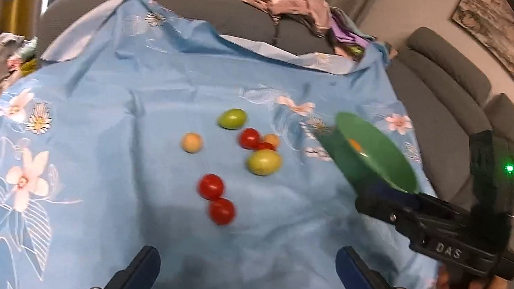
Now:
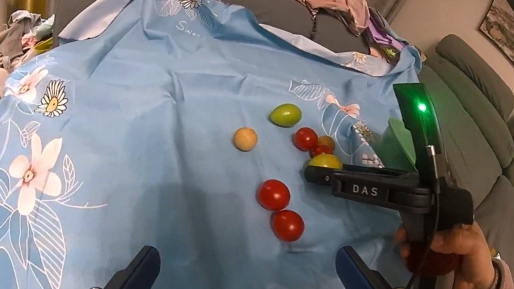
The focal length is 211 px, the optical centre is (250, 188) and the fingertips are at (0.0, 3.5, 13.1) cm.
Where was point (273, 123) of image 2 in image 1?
[221, 127]
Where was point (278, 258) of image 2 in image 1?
[211, 238]
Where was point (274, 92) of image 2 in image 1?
[225, 99]
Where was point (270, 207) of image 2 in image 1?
[206, 196]
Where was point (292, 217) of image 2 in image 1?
[223, 203]
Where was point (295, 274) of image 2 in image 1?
[225, 251]
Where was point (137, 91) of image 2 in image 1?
[105, 110]
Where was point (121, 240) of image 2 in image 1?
[93, 227]
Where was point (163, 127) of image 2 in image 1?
[122, 138]
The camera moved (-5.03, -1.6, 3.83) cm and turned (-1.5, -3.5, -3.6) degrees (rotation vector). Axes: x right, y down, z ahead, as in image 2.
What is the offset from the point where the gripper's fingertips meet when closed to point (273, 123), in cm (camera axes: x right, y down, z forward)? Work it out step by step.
In image 1: (221, 127)
Lens distortion: small
With the camera's turn undone = (221, 127) rotated by (1.5, 3.5, 3.6) degrees = (238, 120)
Parallax in x = 238 - 273 = -35 px
Pixels from centre = 238 - 250 = -12 px
Depth = (focal length * move right - pixels from centre * move ahead) / parallax = (211 * (-5.03) - (-12) * 3.83) / (-35) = (-1061.33 - (-45.96)) / (-35) = -1015.37 / (-35) = 29.0 cm
Right of the camera ~ 3.3 cm
Down from the camera ~ -9.3 cm
From the fingertips = (right, down, depth) - fingertips = (3.3, -9.3, 29.0) - (0.0, 3.5, 13.1) = (3.3, -12.8, 15.9) cm
Between the fingers? no
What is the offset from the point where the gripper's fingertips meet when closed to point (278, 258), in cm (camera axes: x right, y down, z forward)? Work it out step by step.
In image 1: (211, 238)
Lens distortion: small
With the camera's turn undone = (211, 238) rotated by (1.5, 3.5, 3.6) degrees = (222, 230)
Parallax in x = 222 - 278 = -56 px
Pixels from centre = 222 - 250 = -28 px
Depth = (focal length * move right - pixels from centre * move ahead) / parallax = (211 * (-5.03) - (-28) * 3.83) / (-56) = (-1061.33 - (-107.24)) / (-56) = -954.09 / (-56) = 17.0 cm
Right of the camera ~ 2.3 cm
Down from the camera ~ 5.9 cm
From the fingertips = (right, down, depth) - fingertips = (2.3, 5.9, 17.0) - (0.0, 3.5, 13.1) = (2.3, 2.4, 3.9) cm
Between the fingers? no
